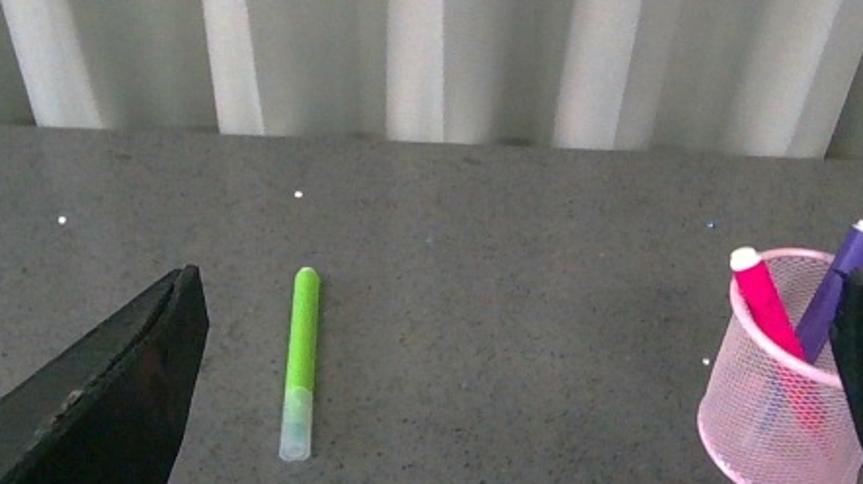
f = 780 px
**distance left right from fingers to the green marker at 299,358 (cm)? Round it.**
Left: 9 centimetres

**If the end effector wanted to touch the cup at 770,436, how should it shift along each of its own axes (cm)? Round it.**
Right: 15 centimetres, then down: 24 centimetres, then forward: 17 centimetres

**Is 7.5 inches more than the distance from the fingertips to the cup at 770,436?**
No

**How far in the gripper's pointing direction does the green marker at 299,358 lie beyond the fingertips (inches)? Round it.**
Approx. 10 inches

